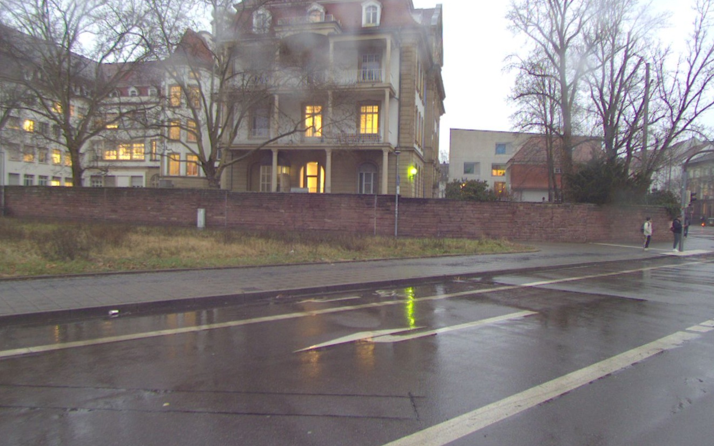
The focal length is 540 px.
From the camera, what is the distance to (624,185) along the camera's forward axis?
107 ft

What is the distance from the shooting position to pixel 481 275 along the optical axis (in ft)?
47.9

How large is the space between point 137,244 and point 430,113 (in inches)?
1696

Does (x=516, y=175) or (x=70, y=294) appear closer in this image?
(x=70, y=294)

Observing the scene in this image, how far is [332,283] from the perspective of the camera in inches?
442

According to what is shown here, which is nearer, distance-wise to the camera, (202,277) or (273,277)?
(202,277)

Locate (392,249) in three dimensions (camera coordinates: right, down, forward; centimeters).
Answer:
(121, 88, 1877)

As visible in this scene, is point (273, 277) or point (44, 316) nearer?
point (44, 316)

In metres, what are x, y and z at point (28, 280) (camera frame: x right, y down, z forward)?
(-6.02, 1.01, 9.47)

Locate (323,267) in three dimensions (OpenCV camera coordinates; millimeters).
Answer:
(-863, 1094, 13579)

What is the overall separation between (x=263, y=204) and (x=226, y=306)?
77.5ft

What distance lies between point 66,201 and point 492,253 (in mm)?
29787

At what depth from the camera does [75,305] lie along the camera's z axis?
7.76 meters

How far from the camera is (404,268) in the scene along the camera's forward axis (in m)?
14.5

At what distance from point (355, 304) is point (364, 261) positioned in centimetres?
608

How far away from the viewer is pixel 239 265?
42.2 ft

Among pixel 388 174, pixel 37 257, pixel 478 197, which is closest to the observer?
pixel 37 257

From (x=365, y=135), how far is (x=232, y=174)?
12144 millimetres

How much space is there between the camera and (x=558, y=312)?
8.95m

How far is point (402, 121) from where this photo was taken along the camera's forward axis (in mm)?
42963

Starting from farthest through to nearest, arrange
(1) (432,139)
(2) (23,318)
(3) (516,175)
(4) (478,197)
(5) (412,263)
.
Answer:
(3) (516,175)
(1) (432,139)
(4) (478,197)
(5) (412,263)
(2) (23,318)

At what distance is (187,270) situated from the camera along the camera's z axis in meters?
11.8

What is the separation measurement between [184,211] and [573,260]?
911 inches
